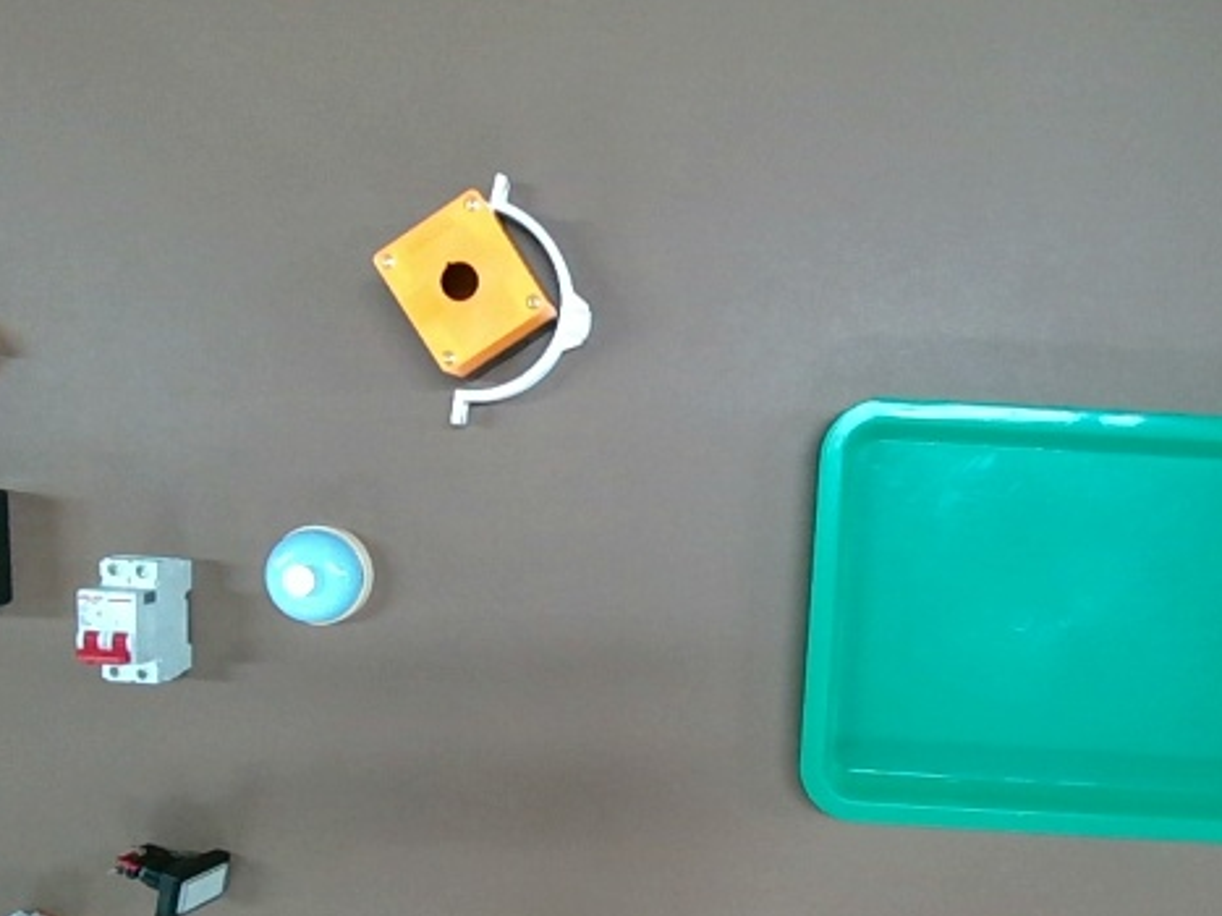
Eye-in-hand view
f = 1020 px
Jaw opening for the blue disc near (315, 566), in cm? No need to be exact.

6

